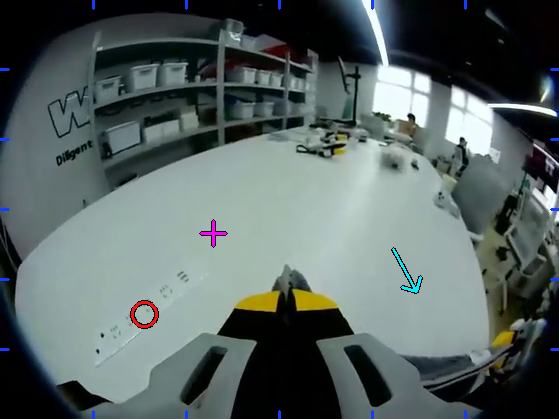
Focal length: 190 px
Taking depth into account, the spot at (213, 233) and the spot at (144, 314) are 215 mm apart.
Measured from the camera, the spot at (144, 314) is 187 mm away.
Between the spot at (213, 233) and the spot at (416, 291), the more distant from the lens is the spot at (213, 233).
